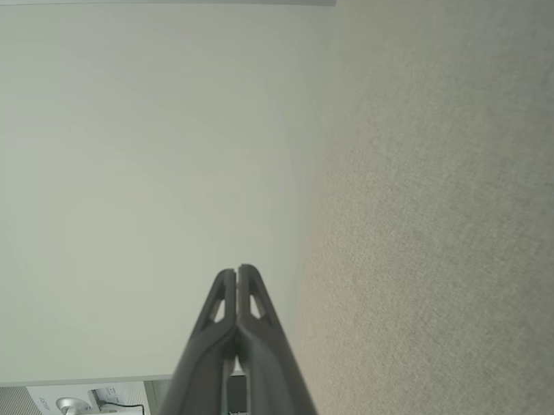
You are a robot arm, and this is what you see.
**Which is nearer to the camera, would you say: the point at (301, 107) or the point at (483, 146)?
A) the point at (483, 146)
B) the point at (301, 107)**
A

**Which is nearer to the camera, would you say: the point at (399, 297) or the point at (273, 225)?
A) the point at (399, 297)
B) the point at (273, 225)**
A

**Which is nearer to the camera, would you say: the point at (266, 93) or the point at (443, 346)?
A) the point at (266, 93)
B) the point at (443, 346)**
B

